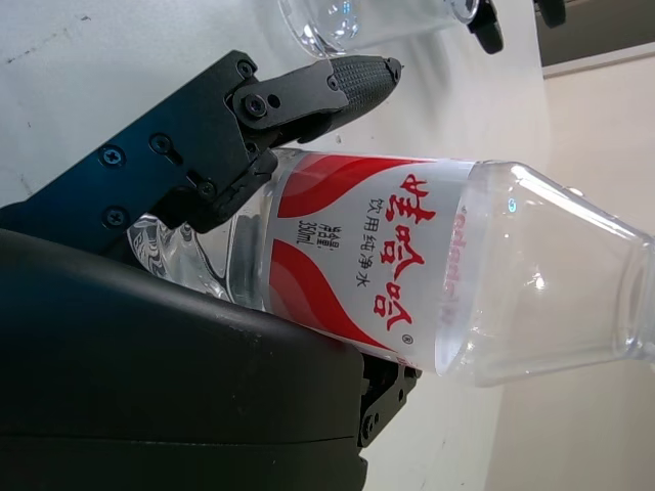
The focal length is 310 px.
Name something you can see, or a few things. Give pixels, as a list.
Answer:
- red-and-white label (368, 270)

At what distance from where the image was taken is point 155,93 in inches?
5.71
